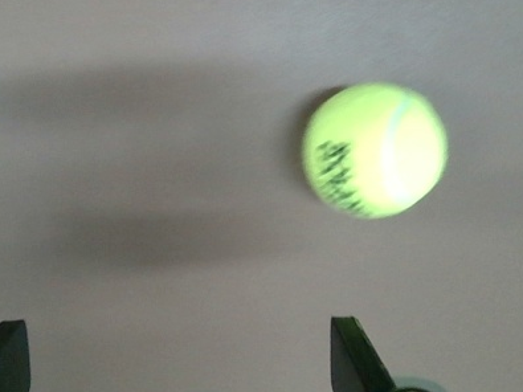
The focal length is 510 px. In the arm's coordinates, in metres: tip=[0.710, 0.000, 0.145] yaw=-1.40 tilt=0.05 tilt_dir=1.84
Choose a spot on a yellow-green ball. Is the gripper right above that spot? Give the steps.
Yellow-green ball: pixel (374, 146)
Spot straight below the gripper: (206, 209)
Error right in the picture ≈ 0.089 m
Error up in the picture ≈ 0.045 m
Picture right, in the arm's axes = (cos(yaw), sin(yaw)) = (cos(-1.40), sin(-1.40)) = (0.170, -0.985)
Picture up, in the arm's axes = (-sin(yaw), cos(yaw)) = (0.985, 0.170)
Move = error right · picture right + error up · picture up = 0.089 · (0.170, -0.985) + 0.045 · (0.985, 0.170) = (0.059, -0.080) m
Goal = tip + move = (0.710, 0.000) + (0.059, -0.080) = (0.769, -0.080) m
Length of the move = √(0.059² + (-0.080)²) = 0.099 m
Lined up (within 0.02 m)? 0.099 ≥ 0.02, so no
